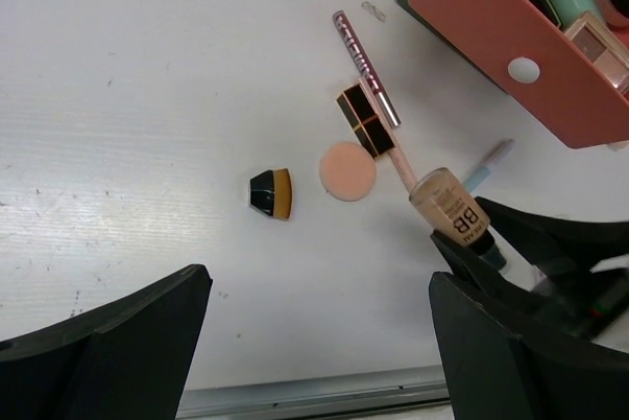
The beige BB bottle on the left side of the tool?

No

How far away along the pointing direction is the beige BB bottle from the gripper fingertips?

~12.0 cm

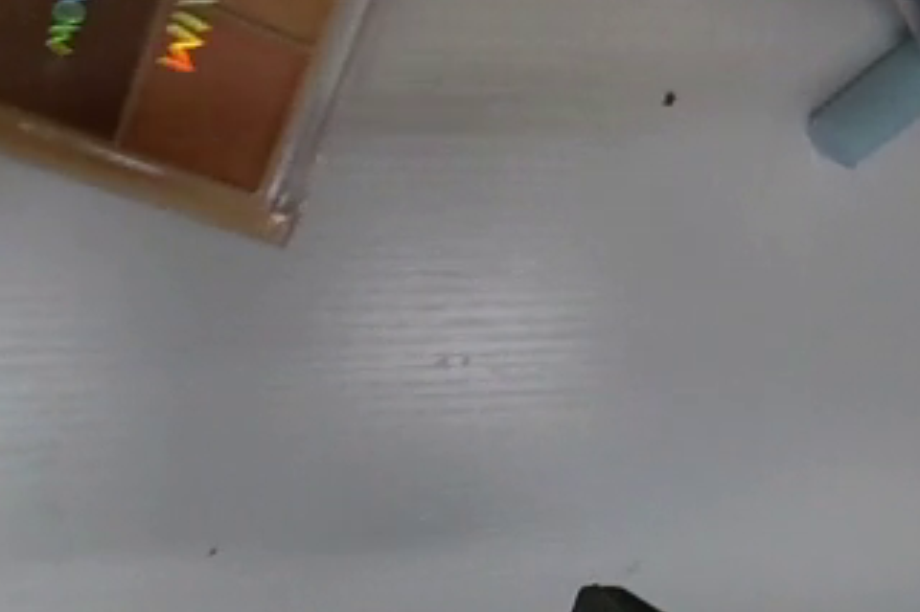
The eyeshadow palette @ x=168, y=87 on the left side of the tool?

Yes

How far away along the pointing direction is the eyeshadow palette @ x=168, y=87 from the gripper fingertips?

~8.8 cm

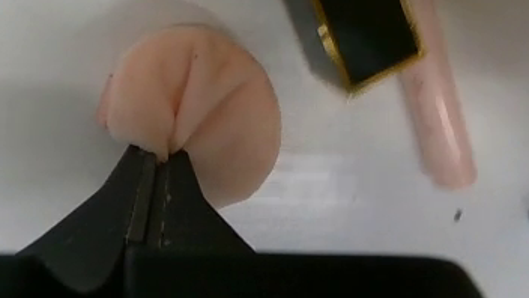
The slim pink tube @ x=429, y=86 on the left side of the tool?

No

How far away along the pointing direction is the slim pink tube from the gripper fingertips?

~2.2 cm

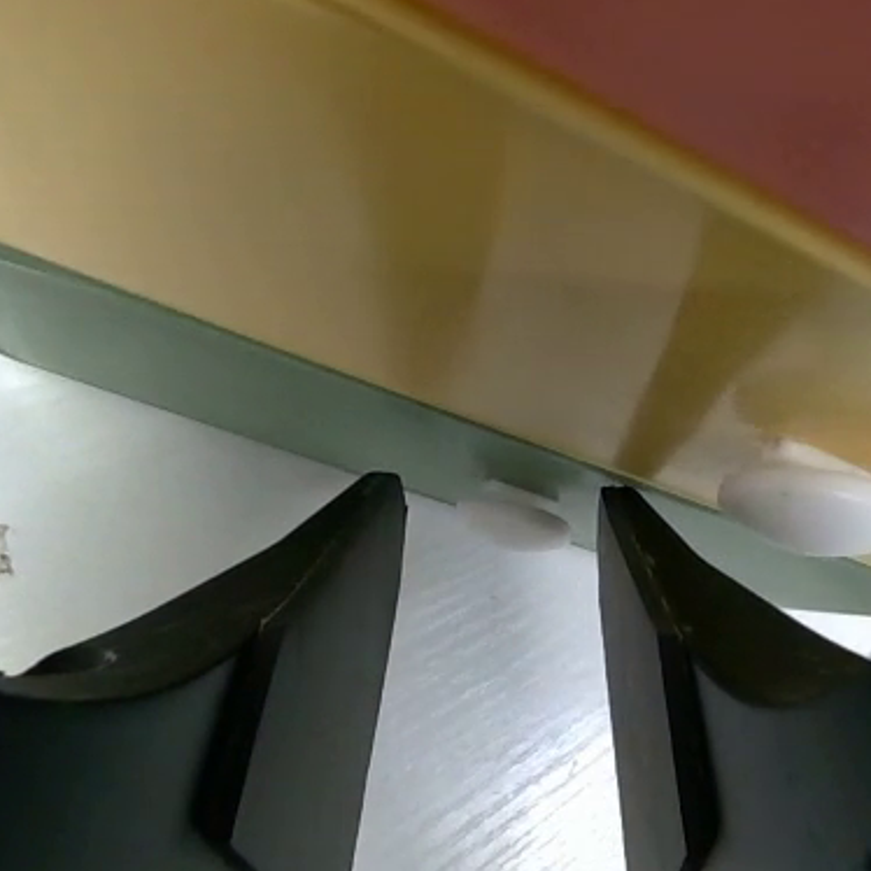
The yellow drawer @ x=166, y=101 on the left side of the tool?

Yes

